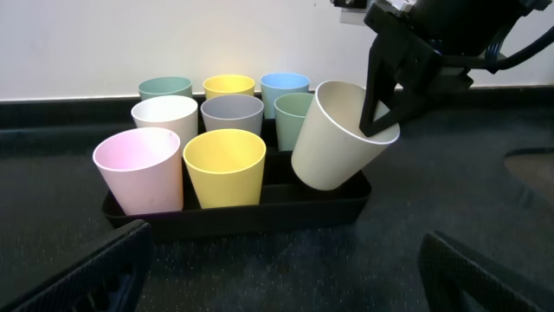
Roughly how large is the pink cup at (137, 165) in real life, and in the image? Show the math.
True size ~ 8.8 cm
Opposite edges: (135, 128), (140, 214)
Size in the image = sqrt((140 - 135)**2 + (214 - 128)**2) = 86 px
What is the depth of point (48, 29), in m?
0.42
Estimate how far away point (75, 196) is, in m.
0.34
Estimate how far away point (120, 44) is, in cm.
44.1
